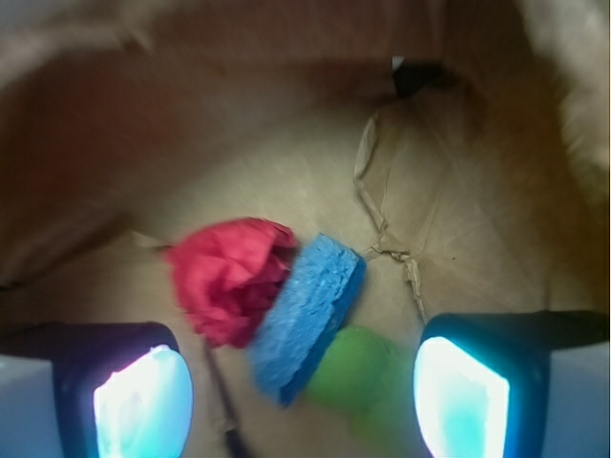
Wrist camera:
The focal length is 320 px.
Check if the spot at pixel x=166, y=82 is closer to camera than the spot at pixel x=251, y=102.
Yes.

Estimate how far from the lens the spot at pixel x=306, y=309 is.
5.0 inches.

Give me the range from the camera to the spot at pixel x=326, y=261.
5.2 inches.

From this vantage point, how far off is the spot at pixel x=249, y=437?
5.6 inches.

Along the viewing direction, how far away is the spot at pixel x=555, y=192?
5.1 inches.

